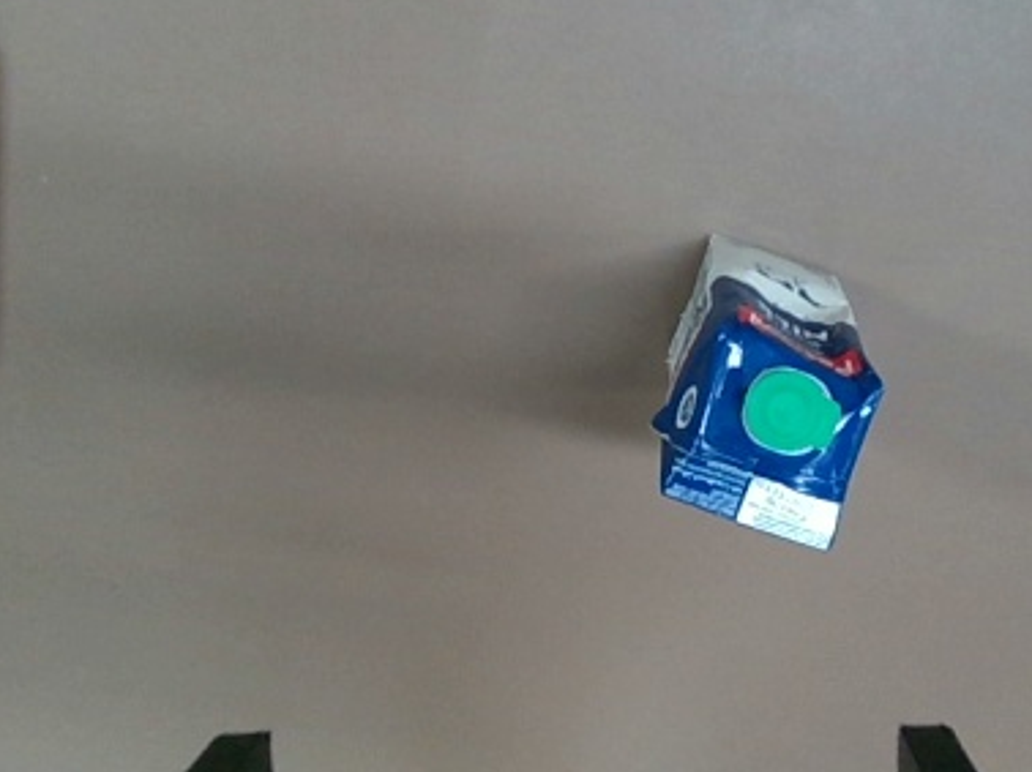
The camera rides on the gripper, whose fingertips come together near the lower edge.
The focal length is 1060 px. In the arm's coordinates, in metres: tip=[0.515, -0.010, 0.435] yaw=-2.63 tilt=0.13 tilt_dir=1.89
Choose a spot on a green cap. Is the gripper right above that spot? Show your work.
Green cap: pixel (793, 413)
Spot straight below the gripper: (647, 280)
Offset right in the picture ≈ 0.059 m
Offset up in the picture ≈ -0.017 m
Picture right, in the arm's axes = (cos(yaw), sin(yaw)) = (cos(-2.63), sin(-2.63)) = (-0.872, -0.490)
Picture up, in the arm's axes = (-sin(yaw), cos(yaw)) = (0.490, -0.872)
Move = offset right · picture right + offset up · picture up = 0.059 · (-0.872, -0.490) + (-0.017) · (0.490, -0.872) = (-0.060, -0.014) m
New position = tip + move = (0.515, -0.010) + (-0.060, -0.014) = (0.455, -0.024) m
Distance to move = √((-0.060)² + (-0.014)²) = 0.062 m
Lined up (within 0.02 m)? 0.062 ≥ 0.02, so no
